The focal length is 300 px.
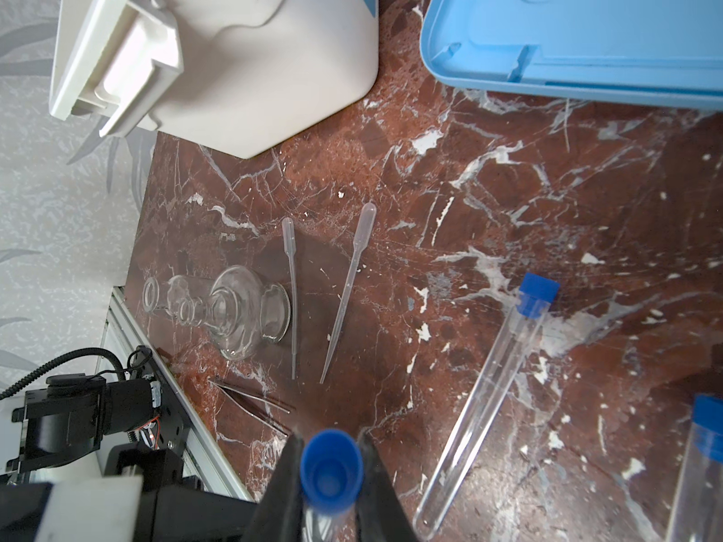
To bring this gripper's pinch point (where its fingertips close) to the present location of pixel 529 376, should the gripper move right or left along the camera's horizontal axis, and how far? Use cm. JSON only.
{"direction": "right", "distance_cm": 10.2}

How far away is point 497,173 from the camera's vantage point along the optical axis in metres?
0.196

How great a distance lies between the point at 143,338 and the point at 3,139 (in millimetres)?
371

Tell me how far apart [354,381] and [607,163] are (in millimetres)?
195

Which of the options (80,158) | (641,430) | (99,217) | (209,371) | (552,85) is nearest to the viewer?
(641,430)

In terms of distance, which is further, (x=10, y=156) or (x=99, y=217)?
(x=99, y=217)

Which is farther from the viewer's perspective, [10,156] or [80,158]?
[80,158]

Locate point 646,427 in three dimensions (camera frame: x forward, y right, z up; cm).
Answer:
(15.1, 12.4, -6.5)

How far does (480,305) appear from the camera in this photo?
19.4 cm

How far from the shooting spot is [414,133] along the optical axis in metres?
0.230

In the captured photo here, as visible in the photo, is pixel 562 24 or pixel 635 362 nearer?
pixel 635 362

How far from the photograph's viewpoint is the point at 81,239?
1.755 feet

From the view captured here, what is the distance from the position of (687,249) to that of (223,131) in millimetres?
320

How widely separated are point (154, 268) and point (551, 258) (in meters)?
0.544

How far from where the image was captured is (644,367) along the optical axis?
15.4 cm

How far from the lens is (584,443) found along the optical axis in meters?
0.162

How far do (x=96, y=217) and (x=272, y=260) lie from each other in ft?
1.636

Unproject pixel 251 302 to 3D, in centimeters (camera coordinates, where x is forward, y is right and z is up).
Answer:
(24.9, -9.4, -2.6)

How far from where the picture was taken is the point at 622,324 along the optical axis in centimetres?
15.9

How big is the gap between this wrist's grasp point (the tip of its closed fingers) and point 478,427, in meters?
0.128

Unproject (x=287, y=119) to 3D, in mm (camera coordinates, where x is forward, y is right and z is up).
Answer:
(268, -68, 126)

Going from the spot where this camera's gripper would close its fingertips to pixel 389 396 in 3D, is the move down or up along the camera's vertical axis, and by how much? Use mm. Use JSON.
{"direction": "down", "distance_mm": 33}

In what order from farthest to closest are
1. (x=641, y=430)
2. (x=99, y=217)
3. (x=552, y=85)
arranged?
(x=99, y=217) > (x=552, y=85) > (x=641, y=430)

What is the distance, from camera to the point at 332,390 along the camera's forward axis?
248mm

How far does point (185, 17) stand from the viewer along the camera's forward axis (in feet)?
0.512

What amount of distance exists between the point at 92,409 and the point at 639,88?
1.728ft

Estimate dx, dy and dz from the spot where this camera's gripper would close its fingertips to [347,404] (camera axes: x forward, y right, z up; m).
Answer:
(0.146, 0.000, -0.047)
